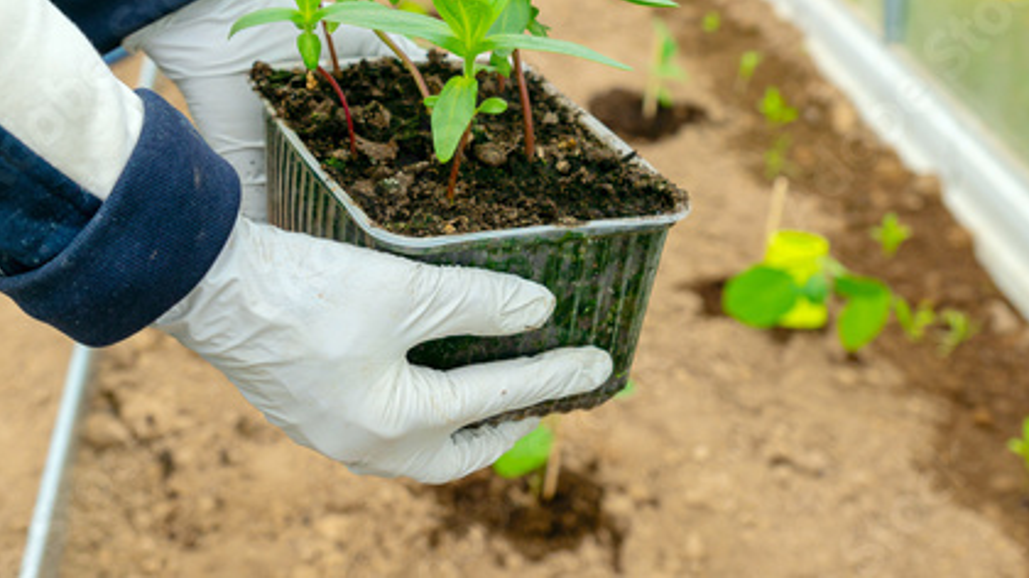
1. What is the maximum extent of the blue sleeve cuff at <138, 238> (m)? Use a full sentence.
At its longest, the blue sleeve cuff at <138, 238> measures roughly 0.087 m.
2. Width across the white latex glove at <361, 346>, please. Give it in m. Use a full sentence.
The white latex glove at <361, 346> is roughly 0.085 m across.
3. Not the pixel distance, the real one: how far is the white latex glove at <361, 346> from the blue sleeve cuff at <138, 238> (m)? Use a full sentence.
The estimated distance from the blue sleeve cuff at <138, 238> to the white latex glove at <361, 346> is 0.104 m.
4. What's the camera depth reading for the white latex glove at <361, 346> (m)? Use a full sentence.
From the look of it, the white latex glove at <361, 346> is 0.661 m from the camera.
5. From the camera, how far is the blue sleeve cuff at <138, 238> (m)? Use a full sentence.
The z-distance from the camera to the blue sleeve cuff at <138, 238> is 0.611 m.
